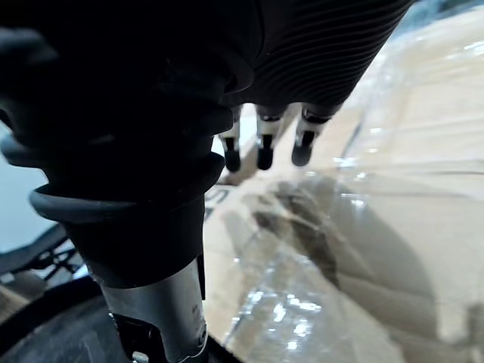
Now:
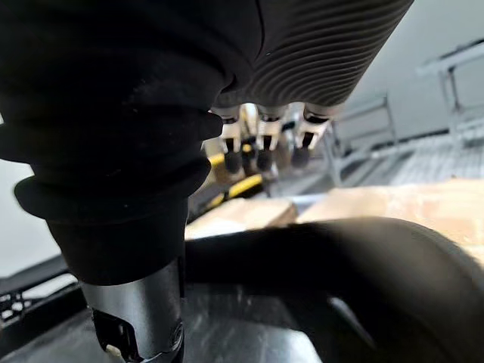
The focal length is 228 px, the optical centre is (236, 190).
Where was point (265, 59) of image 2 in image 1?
on the gripper
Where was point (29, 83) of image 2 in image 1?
on the gripper
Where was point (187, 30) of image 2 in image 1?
on the gripper
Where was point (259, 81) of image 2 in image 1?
on the gripper
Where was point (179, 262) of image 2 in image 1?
on the gripper
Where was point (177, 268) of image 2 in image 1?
on the gripper
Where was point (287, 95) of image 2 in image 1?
on the gripper
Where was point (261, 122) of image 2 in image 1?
on the gripper
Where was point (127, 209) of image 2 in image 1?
on the gripper
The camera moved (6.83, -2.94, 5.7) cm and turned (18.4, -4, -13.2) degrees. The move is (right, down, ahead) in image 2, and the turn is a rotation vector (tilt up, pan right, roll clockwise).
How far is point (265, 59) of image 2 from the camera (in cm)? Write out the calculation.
Same point in image 1: it moves with the camera, so can't triangulate
Estimated depth ≈ 7.0 cm
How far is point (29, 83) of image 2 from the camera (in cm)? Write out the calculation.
Same point in image 1: it moves with the camera, so can't triangulate
Estimated depth ≈ 4.0 cm
